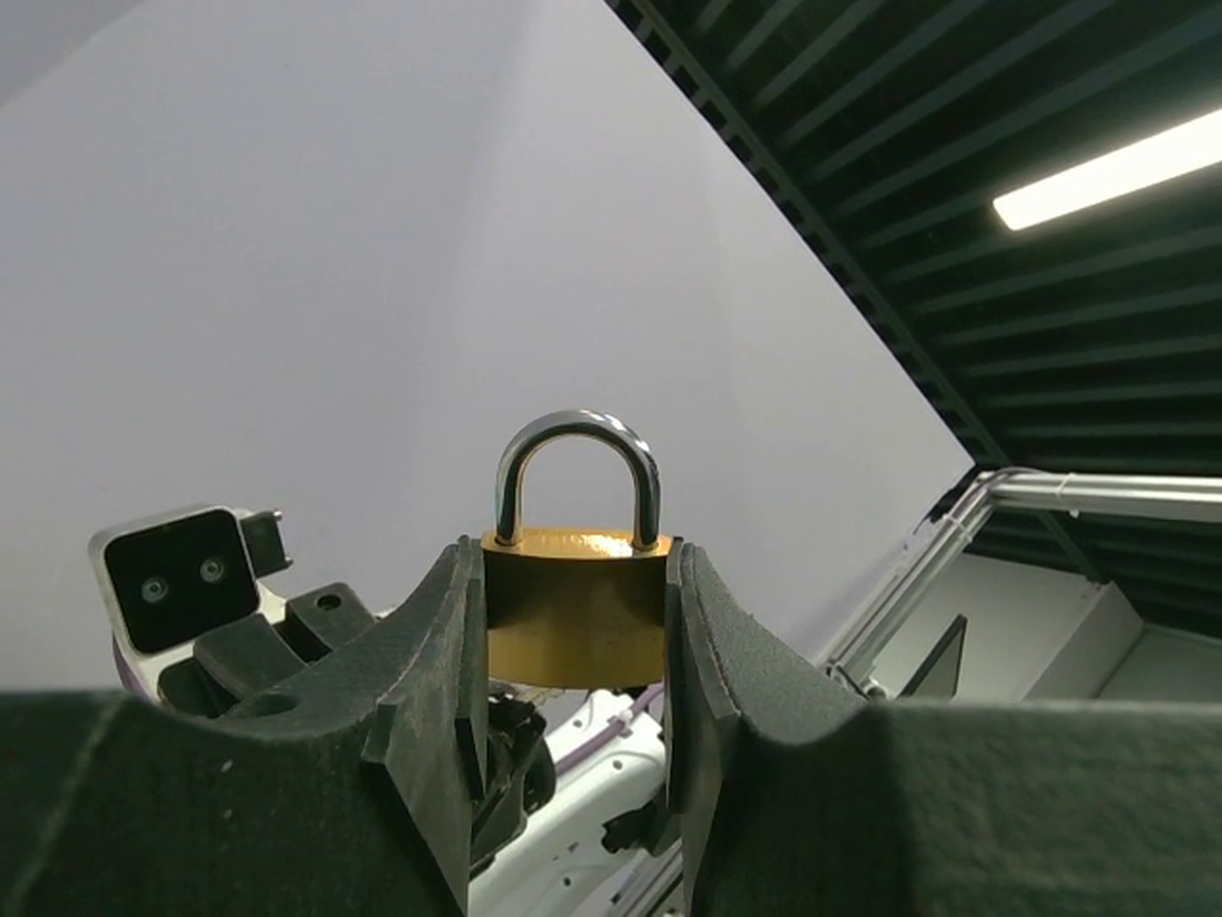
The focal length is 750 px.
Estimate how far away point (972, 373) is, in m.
3.48
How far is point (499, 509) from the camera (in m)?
0.14
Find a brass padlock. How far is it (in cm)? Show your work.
Position in the image: (575, 593)
Endpoints: (570, 685), (582, 411)
Size in the image = sqrt((582 - 570)^2 + (685 - 411)^2) = 274 px
True size ≈ 5.2 cm
Depth = focal length * true size / size in the image = 750 * 5.2 / 274 = 14.2 cm
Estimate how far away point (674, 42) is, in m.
3.18
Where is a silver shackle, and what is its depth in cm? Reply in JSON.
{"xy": [558, 425], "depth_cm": 13.3}
